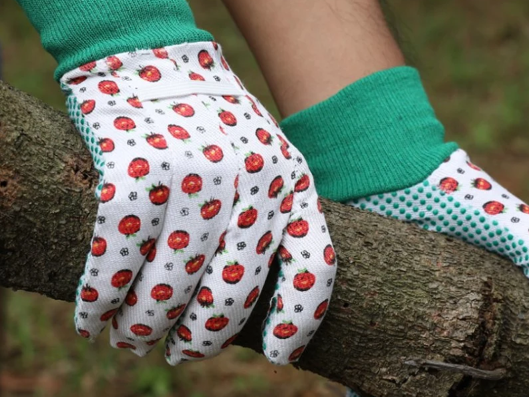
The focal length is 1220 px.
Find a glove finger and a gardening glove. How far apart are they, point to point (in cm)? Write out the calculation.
Glove finger: pixel (175, 258), depth ≈ 56.6 cm
Gardening glove: pixel (176, 170), depth ≈ 55.9 cm
Offset in the image plane ≈ 4.1 cm
Depth offset = 56.6 − 55.9 = 0.7 cm
Distance = √(offset in the image plane² + depth offset²) = √(4.1² + 0.7²) = 4.2 cm
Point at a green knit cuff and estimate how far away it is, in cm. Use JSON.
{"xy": [106, 2], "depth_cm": 59.7}
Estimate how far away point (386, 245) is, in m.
0.63
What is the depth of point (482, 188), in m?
0.67
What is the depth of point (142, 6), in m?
0.60
